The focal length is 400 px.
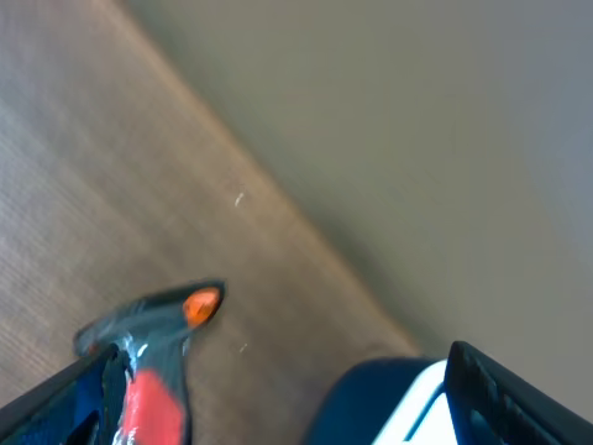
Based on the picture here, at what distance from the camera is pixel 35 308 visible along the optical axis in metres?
0.184

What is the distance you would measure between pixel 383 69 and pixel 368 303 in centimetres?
17.3

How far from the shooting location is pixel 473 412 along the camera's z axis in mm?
81

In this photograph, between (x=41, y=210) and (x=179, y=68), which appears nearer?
(x=41, y=210)

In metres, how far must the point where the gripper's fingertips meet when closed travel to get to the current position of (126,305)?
0.143

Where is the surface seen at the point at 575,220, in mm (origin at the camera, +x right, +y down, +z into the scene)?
(157, -1, 227)

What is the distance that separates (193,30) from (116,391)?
0.848 feet

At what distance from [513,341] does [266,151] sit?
0.777 ft

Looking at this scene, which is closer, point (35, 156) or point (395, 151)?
point (35, 156)

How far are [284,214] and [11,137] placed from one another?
169 mm

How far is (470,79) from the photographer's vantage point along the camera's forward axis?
0.692 ft

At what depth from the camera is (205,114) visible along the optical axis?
278mm

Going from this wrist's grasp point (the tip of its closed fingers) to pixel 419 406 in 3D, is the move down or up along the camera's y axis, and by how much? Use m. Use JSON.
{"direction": "down", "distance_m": 0.057}

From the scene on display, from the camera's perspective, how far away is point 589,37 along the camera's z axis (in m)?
0.176

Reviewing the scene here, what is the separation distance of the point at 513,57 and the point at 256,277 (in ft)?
0.615

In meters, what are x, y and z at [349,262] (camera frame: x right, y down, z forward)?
(0.041, 0.031, 0.315)

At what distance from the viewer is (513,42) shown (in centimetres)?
19.1

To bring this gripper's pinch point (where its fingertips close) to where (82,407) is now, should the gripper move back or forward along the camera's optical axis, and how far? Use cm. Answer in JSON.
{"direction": "back", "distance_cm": 1.9}

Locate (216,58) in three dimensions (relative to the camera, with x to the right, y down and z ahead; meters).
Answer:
(-0.057, -0.116, 0.283)

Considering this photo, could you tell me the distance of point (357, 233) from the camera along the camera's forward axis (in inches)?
12.42

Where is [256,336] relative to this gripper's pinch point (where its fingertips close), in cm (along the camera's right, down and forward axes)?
(-2.2, 3.7, 15.4)

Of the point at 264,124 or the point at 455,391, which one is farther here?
the point at 264,124

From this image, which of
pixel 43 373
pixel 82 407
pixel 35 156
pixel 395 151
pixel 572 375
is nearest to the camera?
pixel 82 407

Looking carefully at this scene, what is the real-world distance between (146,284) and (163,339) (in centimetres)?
3.1

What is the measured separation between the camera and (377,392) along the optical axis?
8.24 inches

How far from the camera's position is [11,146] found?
199 millimetres

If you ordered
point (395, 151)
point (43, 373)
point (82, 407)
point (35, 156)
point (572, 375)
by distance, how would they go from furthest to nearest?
point (572, 375), point (395, 151), point (35, 156), point (43, 373), point (82, 407)
